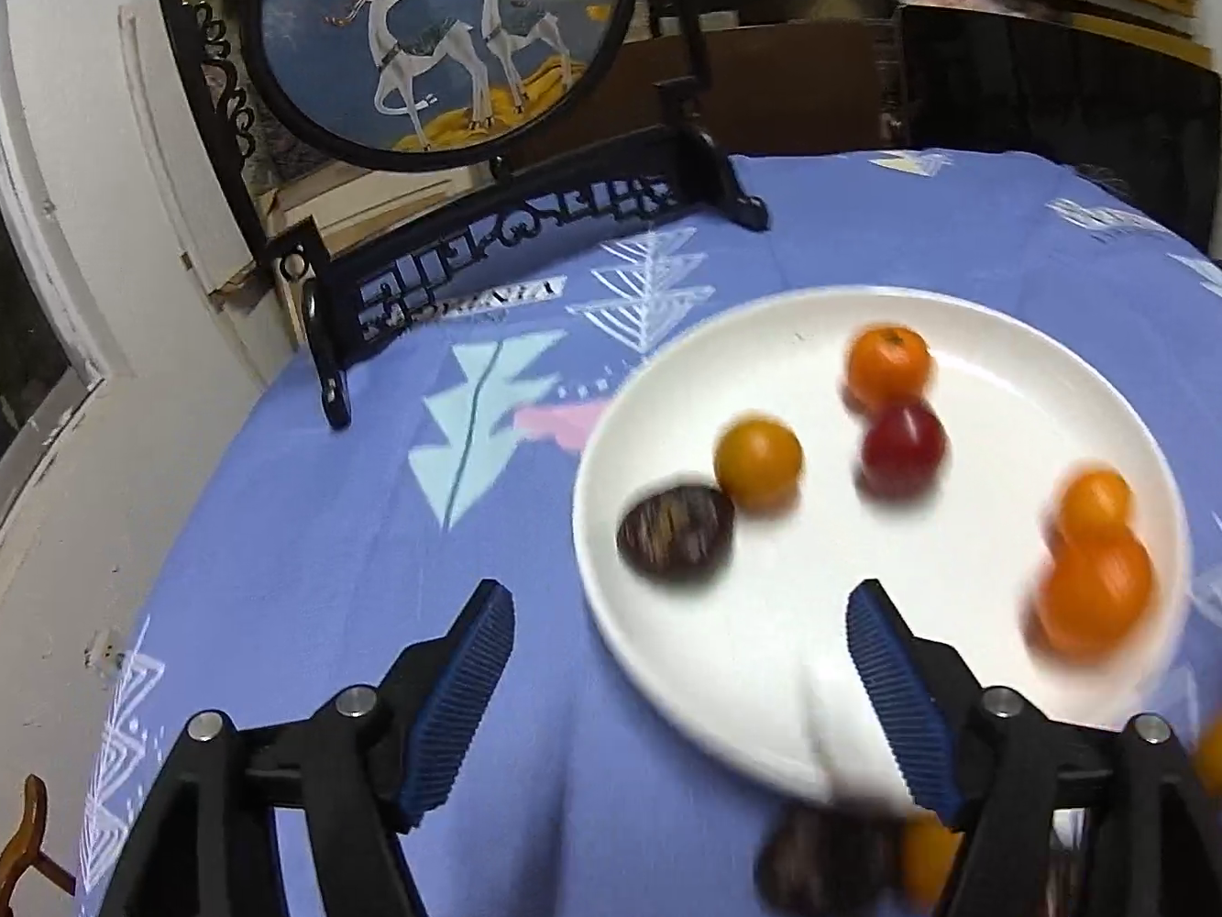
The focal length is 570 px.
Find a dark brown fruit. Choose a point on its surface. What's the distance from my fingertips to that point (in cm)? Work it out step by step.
Where the fingertips would meet: at (677, 593), depth ≈ 13.1 cm
Dark brown fruit: at (678, 532), depth ≈ 20.2 cm
Forward = object depth - fingertip depth = 20.2 - 13.1 = 7.1 cm
Right of the fingertips ≈ 0.0 cm
Down from the fingertips ≈ -0.4 cm
Distance = √(forward² + right² + down²) = √(7.1² + 0.0² + (-0.4)²) = 7.1 cm
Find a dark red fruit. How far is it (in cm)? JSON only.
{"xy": [903, 453], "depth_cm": 20.5}
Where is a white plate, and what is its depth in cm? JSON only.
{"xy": [744, 660], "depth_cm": 18.4}
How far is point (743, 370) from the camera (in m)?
0.284
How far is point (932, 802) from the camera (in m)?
0.065
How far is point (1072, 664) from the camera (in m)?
0.155
